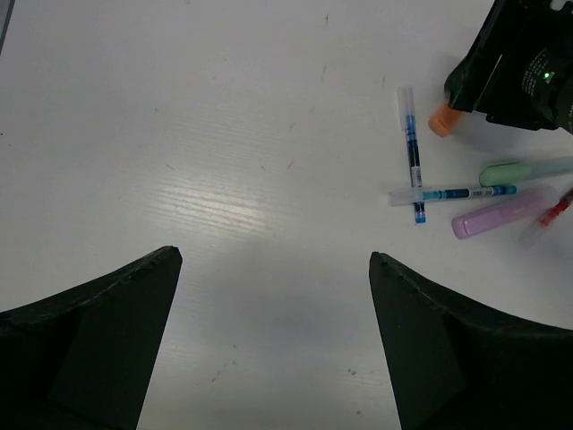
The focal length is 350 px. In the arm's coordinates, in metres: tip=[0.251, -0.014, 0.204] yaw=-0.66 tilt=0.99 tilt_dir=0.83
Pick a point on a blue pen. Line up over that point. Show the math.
Blue pen: pixel (405, 93)
Spot straight below the gripper: (255, 255)
Error right in the picture ≈ 0.151 m
Error up in the picture ≈ 0.169 m
Picture right, in the arm's axes = (cos(yaw), sin(yaw)) = (cos(-0.66), sin(-0.66)) = (0.790, -0.613)
Picture up, in the arm's axes = (-sin(yaw), cos(yaw)) = (0.613, 0.790)
Move = error right × picture right + error up × picture up = 0.151 × (0.790, -0.613) + 0.169 × (0.613, 0.790) = (0.223, 0.041) m
New position = tip + move = (0.251, -0.014) + (0.223, 0.041) = (0.474, 0.027) m
Distance to move = √(0.223² + 0.041²) = 0.227 m
Lined up to begin with (within 0.02 m)? 0.227 ≥ 0.02, so no
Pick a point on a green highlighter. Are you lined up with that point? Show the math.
Green highlighter: pixel (522, 170)
Spot straight below the gripper: (255, 255)
Error right in the picture ≈ 0.274 m
Error up in the picture ≈ 0.090 m
Picture right, in the arm's axes = (cos(yaw), sin(yaw)) = (cos(-0.66), sin(-0.66)) = (0.790, -0.613)
Picture up, in the arm's axes = (-sin(yaw), cos(yaw)) = (0.613, 0.790)
Move = error right × picture right + error up × picture up = 0.274 × (0.790, -0.613) + 0.090 × (0.613, 0.790) = (0.272, -0.097) m
New position = tip + move = (0.251, -0.014) + (0.272, -0.097) = (0.523, -0.111) m
Distance to move = √(0.272² + (-0.097)²) = 0.289 m
Lined up (within 0.02 m)? 0.289 ≥ 0.02, so no
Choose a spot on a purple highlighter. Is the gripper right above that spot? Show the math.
Purple highlighter: pixel (532, 202)
Spot straight below the gripper: (255, 255)
Error right in the picture ≈ 0.292 m
Error up in the picture ≈ 0.059 m
Picture right, in the arm's axes = (cos(yaw), sin(yaw)) = (cos(-0.66), sin(-0.66)) = (0.790, -0.613)
Picture up, in the arm's axes = (-sin(yaw), cos(yaw)) = (0.613, 0.790)
Move = error right × picture right + error up × picture up = 0.292 × (0.790, -0.613) + 0.059 × (0.613, 0.790) = (0.267, -0.132) m
New position = tip + move = (0.251, -0.014) + (0.267, -0.132) = (0.518, -0.146) m
Distance to move = √(0.267² + (-0.132)²) = 0.298 m
Lined up (within 0.02 m)? 0.298 ≥ 0.02, so no
